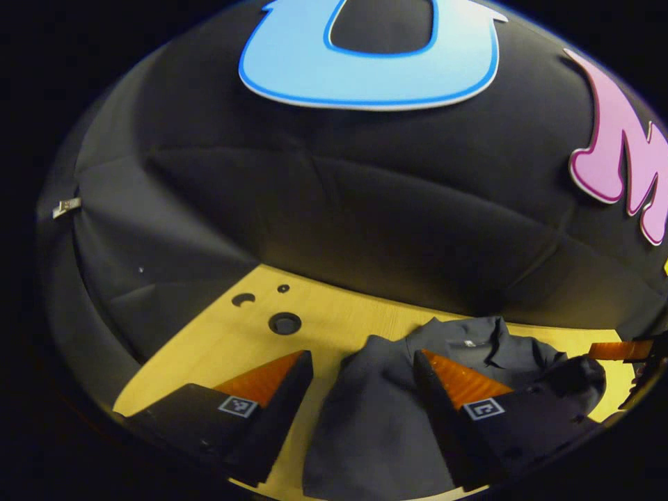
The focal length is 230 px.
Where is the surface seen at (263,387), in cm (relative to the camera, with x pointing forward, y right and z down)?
(9.3, -4.1, 8.0)

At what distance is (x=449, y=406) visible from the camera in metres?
0.06

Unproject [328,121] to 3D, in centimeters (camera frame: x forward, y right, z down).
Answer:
(19.9, -1.2, -15.4)

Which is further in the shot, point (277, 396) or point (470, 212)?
point (470, 212)

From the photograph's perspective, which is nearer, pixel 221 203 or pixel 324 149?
pixel 324 149

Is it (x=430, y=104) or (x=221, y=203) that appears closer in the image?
(x=430, y=104)

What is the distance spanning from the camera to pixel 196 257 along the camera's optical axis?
44.6 centimetres

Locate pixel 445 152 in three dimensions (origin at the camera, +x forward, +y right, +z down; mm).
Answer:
(179, 105, -111)

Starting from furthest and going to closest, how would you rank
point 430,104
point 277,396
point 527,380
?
point 527,380 → point 430,104 → point 277,396

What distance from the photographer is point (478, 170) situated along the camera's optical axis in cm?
17.5

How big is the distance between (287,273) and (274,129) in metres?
0.33

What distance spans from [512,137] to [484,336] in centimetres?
34.2

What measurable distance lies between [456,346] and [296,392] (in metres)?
0.28

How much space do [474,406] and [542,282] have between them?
0.31m

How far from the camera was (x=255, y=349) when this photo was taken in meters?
0.28

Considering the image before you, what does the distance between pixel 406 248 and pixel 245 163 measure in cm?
26.0

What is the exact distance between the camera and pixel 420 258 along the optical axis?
0.930 feet

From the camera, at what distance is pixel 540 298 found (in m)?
0.24

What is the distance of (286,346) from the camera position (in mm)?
293

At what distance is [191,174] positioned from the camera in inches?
12.74

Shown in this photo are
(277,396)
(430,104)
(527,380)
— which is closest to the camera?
(277,396)

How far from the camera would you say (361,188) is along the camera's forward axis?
243 millimetres

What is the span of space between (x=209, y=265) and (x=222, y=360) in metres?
0.28
